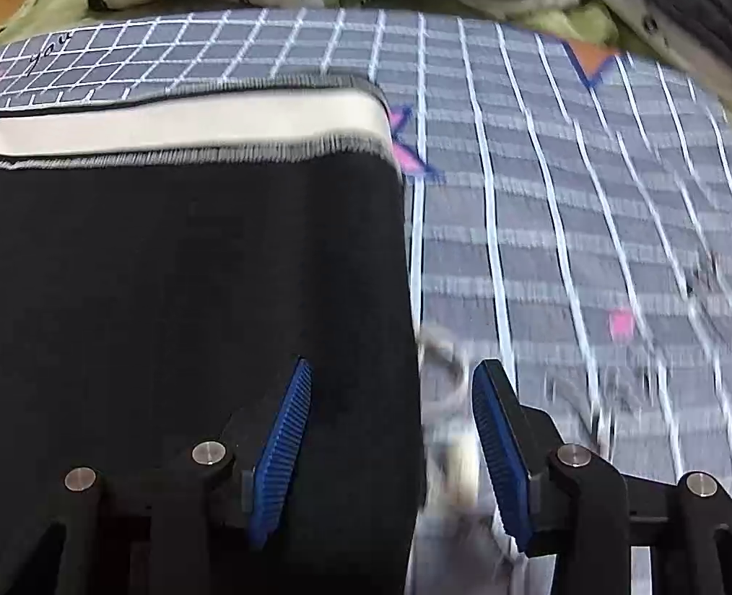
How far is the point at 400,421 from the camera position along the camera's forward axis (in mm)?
124

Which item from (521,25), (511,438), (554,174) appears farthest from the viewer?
(521,25)

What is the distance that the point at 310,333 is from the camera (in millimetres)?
134

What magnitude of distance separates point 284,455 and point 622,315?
197 mm

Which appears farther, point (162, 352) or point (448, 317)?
point (448, 317)

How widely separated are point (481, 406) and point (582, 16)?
61.0cm

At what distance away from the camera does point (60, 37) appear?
38.1 centimetres

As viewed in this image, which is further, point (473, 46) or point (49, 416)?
point (473, 46)

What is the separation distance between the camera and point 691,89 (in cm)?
36.5

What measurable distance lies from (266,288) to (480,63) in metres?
0.329

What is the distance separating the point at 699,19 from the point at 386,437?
25.10 inches

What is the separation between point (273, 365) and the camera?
0.430 ft

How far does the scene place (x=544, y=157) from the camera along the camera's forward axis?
282 mm

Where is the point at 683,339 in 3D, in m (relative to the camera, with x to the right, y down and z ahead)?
(0.173, 0.027, 0.199)

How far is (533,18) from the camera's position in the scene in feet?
1.518

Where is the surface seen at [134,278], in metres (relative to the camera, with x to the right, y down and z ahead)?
(-0.086, -0.005, 0.149)

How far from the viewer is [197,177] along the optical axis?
166 mm

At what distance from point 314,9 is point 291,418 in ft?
1.522

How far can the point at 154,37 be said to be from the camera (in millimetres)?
376

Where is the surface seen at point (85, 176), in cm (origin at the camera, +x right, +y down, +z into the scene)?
(-13.3, -5.3, 17.4)

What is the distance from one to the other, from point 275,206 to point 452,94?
234 mm

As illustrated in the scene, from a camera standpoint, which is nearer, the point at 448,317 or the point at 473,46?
the point at 448,317

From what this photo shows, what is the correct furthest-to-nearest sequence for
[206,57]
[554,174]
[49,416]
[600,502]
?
[206,57], [554,174], [49,416], [600,502]
